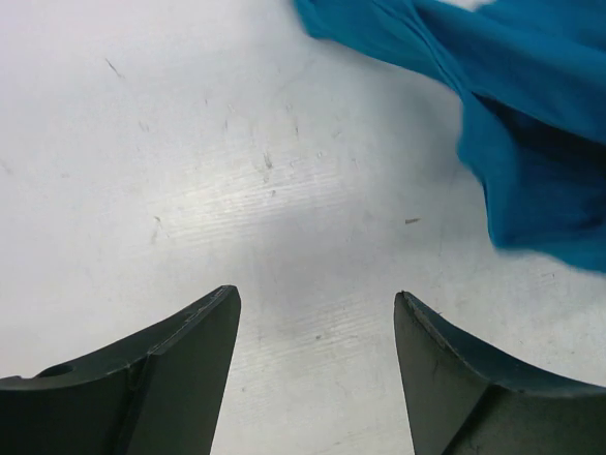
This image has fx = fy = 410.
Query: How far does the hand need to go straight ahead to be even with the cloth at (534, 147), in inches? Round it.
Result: The forward distance from the fingertips along the tool axis to the cloth at (534, 147) is 8 in.
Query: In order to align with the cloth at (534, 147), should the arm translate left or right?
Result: With respect to the fingers, the cloth at (534, 147) is located on the right.
